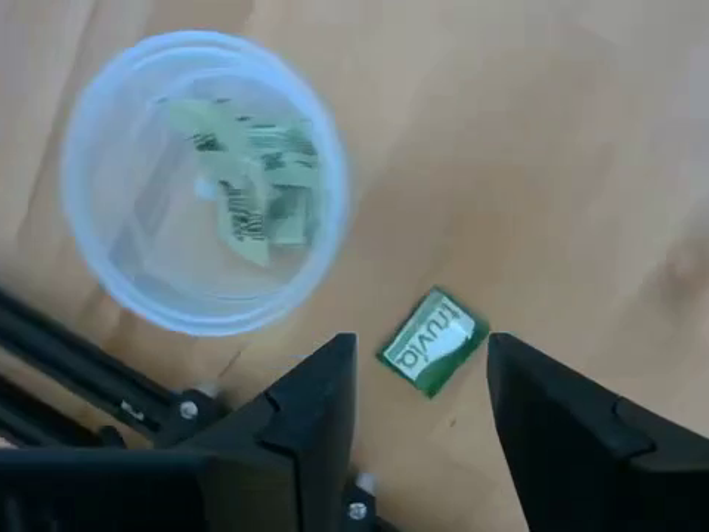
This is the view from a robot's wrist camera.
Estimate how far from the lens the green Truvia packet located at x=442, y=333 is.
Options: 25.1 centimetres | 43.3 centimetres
25.1 centimetres
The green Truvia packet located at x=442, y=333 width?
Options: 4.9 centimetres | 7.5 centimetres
4.9 centimetres
